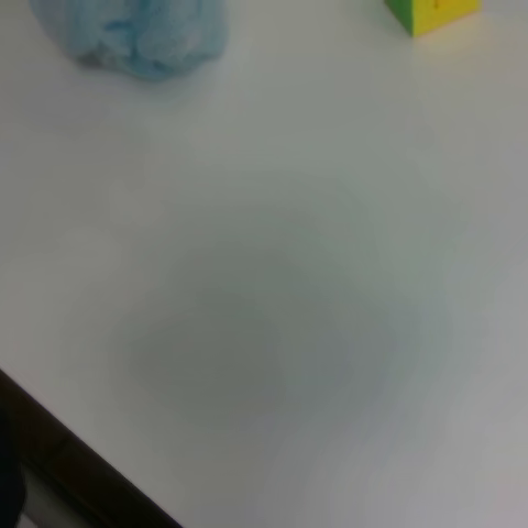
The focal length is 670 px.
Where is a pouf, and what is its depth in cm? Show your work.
Pixel: (131, 33)
Edges: (51, 40), (226, 40)
Apparent size = 226 - 51 = 175 px
Physical size: about 11.3 cm
Depth = focal length * physical size / apparent size = 670 * 11.3 / 175 = 43.3 cm
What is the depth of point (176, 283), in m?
0.387
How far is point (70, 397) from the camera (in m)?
0.359
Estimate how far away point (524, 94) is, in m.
0.437
